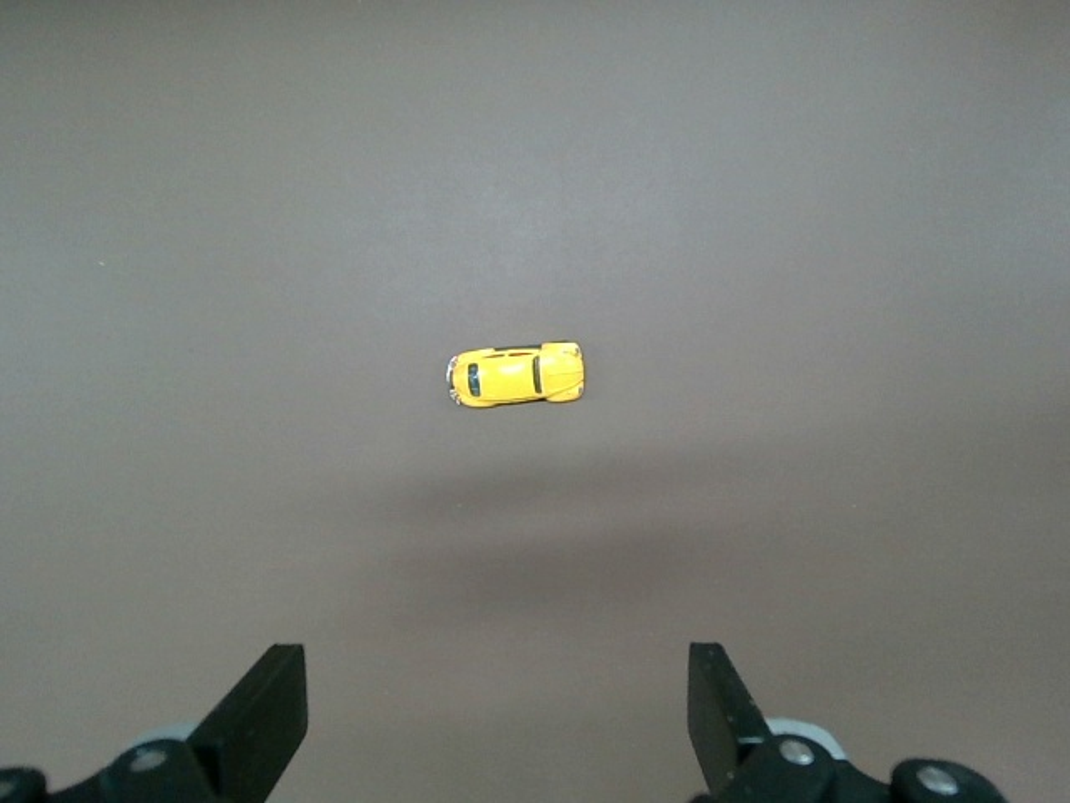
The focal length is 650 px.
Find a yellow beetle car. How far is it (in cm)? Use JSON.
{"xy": [485, 377], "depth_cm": 50.9}
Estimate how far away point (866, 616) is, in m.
0.563
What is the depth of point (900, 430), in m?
0.543
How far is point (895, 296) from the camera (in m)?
0.529
